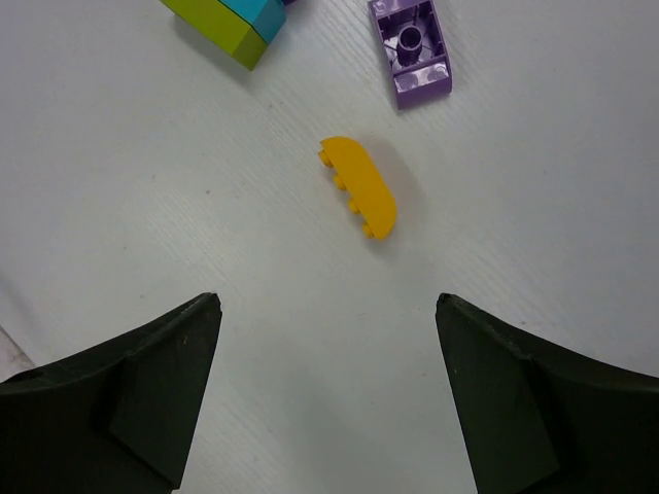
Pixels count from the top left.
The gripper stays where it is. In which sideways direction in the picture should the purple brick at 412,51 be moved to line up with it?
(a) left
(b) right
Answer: (a) left
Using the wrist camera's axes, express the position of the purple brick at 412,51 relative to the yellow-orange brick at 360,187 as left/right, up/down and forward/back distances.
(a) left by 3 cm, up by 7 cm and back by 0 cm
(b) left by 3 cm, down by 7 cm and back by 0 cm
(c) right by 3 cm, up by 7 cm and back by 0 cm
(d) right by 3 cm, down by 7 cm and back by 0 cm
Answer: (c) right by 3 cm, up by 7 cm and back by 0 cm
